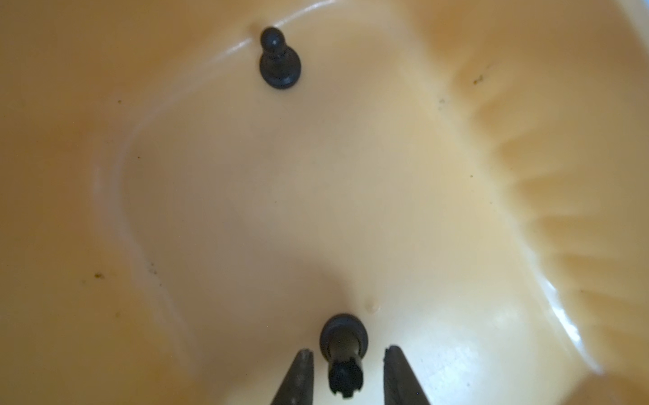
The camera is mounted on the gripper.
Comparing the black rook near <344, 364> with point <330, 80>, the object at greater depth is point <330, 80>.
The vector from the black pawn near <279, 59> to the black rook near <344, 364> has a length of 99 millimeters.
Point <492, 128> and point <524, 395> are 101 millimeters apart.
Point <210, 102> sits 123 millimeters from the camera.
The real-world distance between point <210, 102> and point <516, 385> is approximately 161 millimeters.
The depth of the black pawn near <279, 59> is 112 millimeters.
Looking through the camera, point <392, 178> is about 123 millimeters away.
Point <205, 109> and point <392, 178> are 77 millimeters apart.
